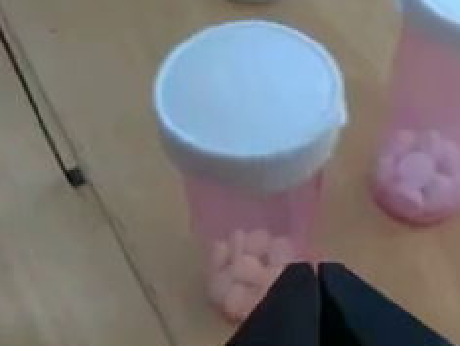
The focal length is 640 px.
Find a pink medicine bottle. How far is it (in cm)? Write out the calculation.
Position in the image: (247, 82)
Edges: (183, 186), (336, 140)
Apparent size = √((336 − 183)² + (186 − 140)²) = 160 px
True size ≈ 2.3 cm
Distance from the camera = focal length × true size ÷ apparent size = 640 × 2.3 ÷ 160 = 9.2 cm
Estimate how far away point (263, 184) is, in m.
0.087
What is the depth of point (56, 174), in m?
0.336
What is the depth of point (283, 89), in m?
0.088
